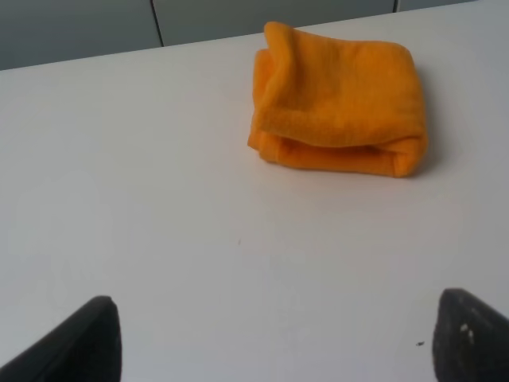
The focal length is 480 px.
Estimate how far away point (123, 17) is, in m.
0.76
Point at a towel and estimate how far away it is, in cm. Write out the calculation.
Position in the image: (339, 103)
Edge pixels: (252, 92), (424, 107)
Size in pixels = sqrt((424 - 252)^2 + (107 - 92)^2) = 173 px
Actual size: about 17.8 cm
Depth = focal length * actual size / size in pixels = 480 * 17.8 / 173 = 49.4 cm
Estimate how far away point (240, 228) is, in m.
0.47
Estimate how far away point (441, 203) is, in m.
0.48
